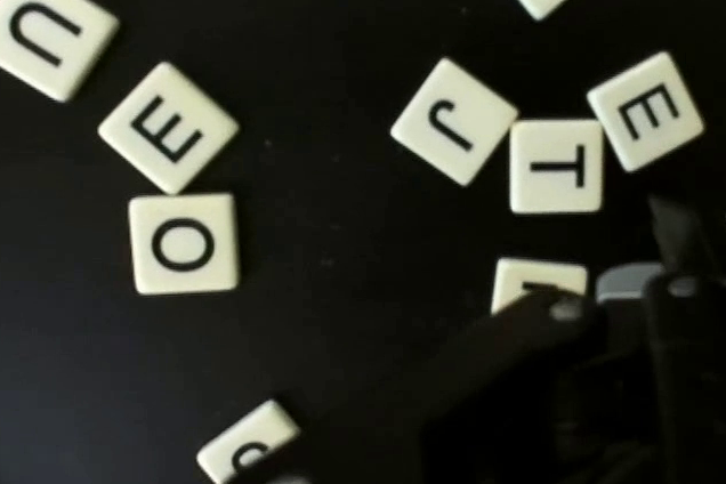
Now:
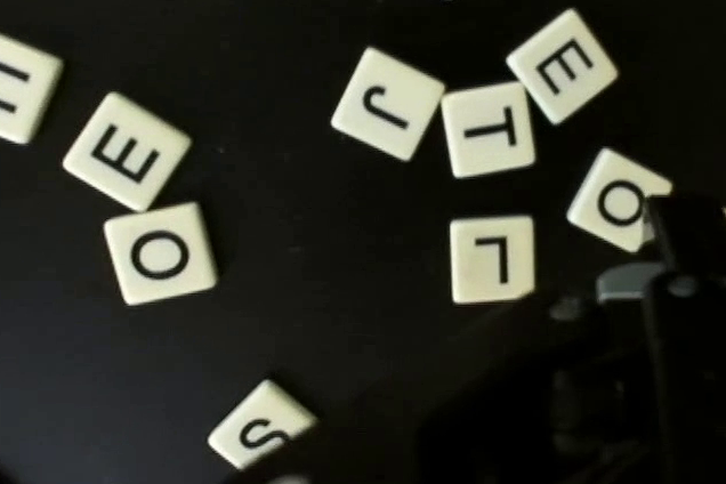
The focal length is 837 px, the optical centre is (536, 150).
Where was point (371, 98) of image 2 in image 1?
[438, 113]
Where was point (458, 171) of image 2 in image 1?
[516, 206]
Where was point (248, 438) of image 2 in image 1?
[240, 461]
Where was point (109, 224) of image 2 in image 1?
[135, 202]
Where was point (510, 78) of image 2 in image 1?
[589, 114]
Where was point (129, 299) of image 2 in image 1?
[142, 288]
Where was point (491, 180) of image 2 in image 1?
[550, 221]
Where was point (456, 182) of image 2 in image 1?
[512, 216]
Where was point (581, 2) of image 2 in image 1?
[677, 46]
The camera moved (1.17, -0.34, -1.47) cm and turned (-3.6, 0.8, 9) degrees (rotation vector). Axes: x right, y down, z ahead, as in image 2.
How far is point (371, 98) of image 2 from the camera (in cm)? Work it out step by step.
In image 1: (438, 113)
Lens distortion: small
Corrected for the turn = (438, 113) rotated by (3.6, -0.8, -9) degrees = (417, 77)
Parallax in x = 417 - 371 = 46 px
Pixels from centre = 417 - 536 = -119 px
Depth = (focal length * move right - pixels from centre * move ahead) / parallax = (837 * 1.17 - (-119) * (-1.47)) / 46 = (979.29 - 174.93) / 46 = 804.36 / 46 = 17.5 cm
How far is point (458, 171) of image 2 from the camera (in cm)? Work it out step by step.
In image 1: (516, 206)
Lens distortion: small
Corrected for the turn = (516, 206) rotated by (3.6, -0.8, -9) degrees = (509, 157)
Parallax in x = 509 - 458 = 51 px
Pixels from centre = 509 - 536 = -27 px
Depth = (focal length * move right - pixels from centre * move ahead) / parallax = (837 * 1.17 - (-27) * (-1.47)) / 51 = (979.29 - 39.69) / 51 = 939.6 / 51 = 18.4 cm
